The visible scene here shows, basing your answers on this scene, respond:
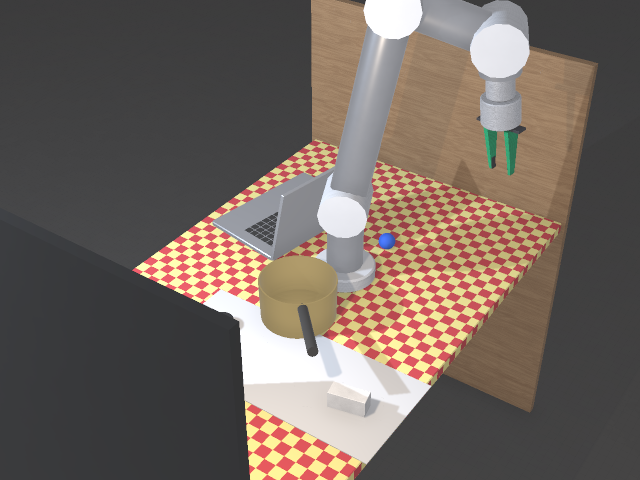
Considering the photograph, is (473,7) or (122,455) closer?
(122,455)

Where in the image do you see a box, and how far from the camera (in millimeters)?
[348,399], 1759 millimeters

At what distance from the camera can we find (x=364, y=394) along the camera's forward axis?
176.6cm

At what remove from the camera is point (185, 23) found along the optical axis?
502.0 cm

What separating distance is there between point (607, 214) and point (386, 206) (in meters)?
1.477

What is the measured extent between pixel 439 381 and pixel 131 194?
4.969 feet

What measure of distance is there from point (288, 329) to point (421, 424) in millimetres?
864

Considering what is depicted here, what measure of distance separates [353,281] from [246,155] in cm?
190.8

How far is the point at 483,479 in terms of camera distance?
248.9cm

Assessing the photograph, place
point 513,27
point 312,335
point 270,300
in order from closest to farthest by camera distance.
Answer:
1. point 513,27
2. point 312,335
3. point 270,300

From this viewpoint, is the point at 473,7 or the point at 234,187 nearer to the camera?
the point at 473,7

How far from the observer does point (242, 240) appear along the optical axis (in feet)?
7.309

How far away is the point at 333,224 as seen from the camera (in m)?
1.988

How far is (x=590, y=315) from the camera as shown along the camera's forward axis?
3.039 metres

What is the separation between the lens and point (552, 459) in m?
2.545

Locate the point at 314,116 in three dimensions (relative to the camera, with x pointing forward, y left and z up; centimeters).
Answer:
(260.7, 1.6, 34.8)

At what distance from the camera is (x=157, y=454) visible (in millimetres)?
1387

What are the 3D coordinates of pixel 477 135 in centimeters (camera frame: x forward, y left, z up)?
(231.9, -39.5, 26.2)
